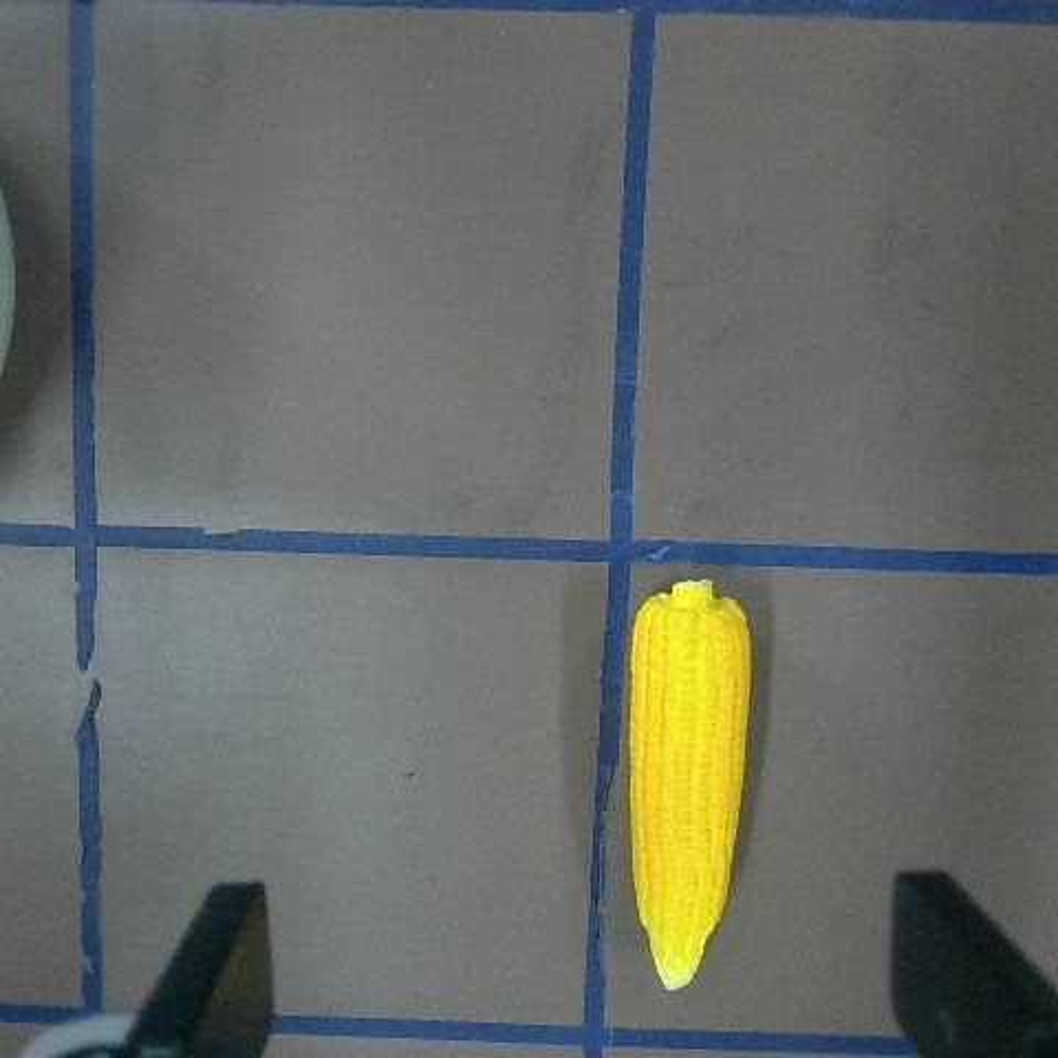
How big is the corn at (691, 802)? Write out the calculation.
Real size ≈ 17.8 cm
Edges: (691, 583), (691, 977)
Size in pixels = 977 - 583 = 394 px
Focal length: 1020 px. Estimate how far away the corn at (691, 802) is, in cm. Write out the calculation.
Distance = focal length × real size / size in pixels = 1020 × 17.8 / 394 = 46.1 cm
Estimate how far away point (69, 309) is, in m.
0.451
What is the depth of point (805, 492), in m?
0.457
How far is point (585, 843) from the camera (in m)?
0.479
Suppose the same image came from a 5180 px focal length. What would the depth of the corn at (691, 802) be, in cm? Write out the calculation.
Distance = focal length × real size / size in pixels = 5180 × 17.8 / 394 = 234.0 cm
